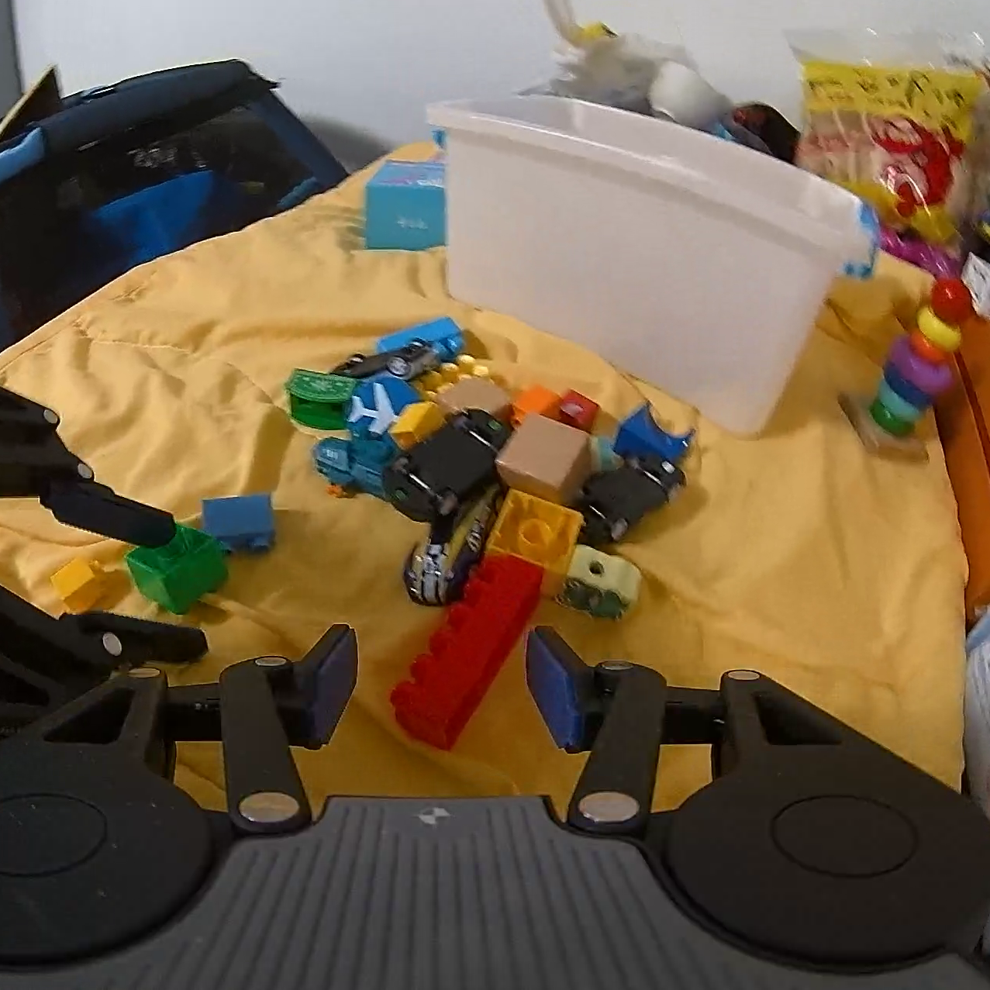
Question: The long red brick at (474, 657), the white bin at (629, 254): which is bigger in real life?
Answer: white bin

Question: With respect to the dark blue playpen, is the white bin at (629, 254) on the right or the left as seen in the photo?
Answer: right

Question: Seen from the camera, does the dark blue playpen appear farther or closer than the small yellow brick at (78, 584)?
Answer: farther

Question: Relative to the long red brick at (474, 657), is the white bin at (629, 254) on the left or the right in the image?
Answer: right

